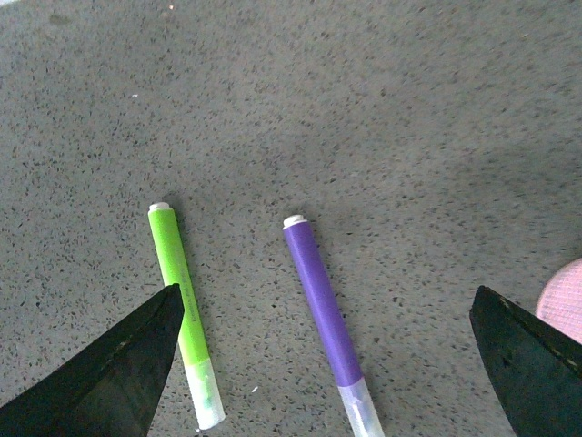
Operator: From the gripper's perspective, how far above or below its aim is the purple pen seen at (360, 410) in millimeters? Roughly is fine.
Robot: Moving 111 mm down aligns it.
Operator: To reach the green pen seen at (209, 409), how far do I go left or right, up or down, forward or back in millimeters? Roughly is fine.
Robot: It's 54 mm to the left, 121 mm down and 46 mm forward.
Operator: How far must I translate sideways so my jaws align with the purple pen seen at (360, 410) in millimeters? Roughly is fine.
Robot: 28 mm to the right.
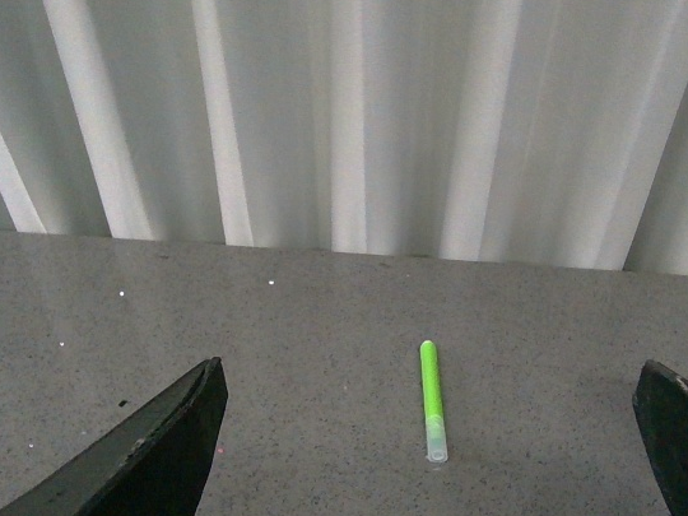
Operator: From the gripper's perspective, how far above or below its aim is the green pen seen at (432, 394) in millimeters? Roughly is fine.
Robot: Moving 250 mm down aligns it.
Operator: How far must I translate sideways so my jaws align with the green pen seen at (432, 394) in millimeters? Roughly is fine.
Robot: 39 mm to the right.
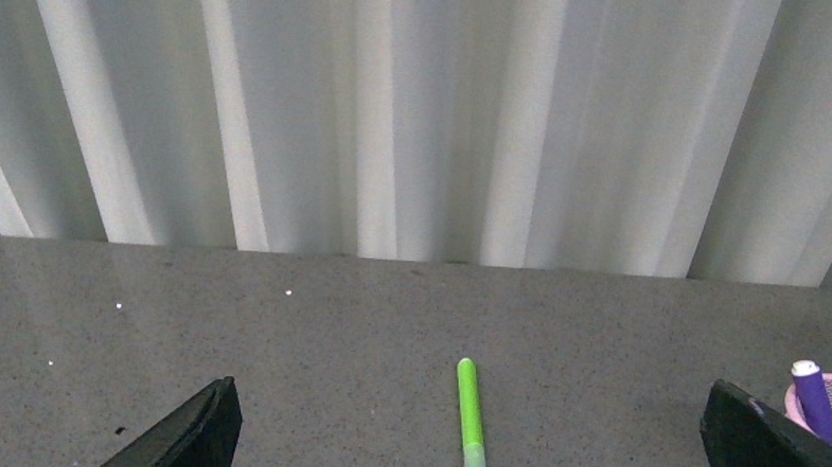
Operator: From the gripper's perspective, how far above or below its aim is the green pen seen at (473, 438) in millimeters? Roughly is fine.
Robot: Moving 251 mm down aligns it.
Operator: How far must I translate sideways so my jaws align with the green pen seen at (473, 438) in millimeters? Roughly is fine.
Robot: 37 mm to the right.
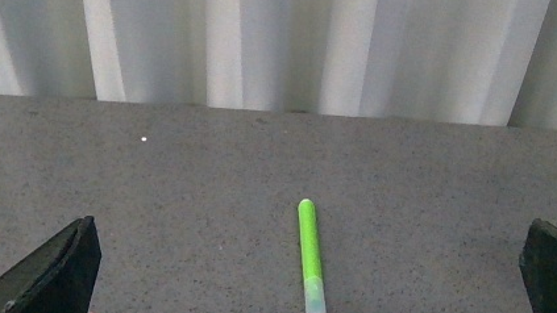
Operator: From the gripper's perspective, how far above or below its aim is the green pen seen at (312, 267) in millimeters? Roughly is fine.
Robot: Moving 250 mm down aligns it.
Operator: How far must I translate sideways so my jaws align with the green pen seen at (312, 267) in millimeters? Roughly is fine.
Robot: 37 mm to the right.
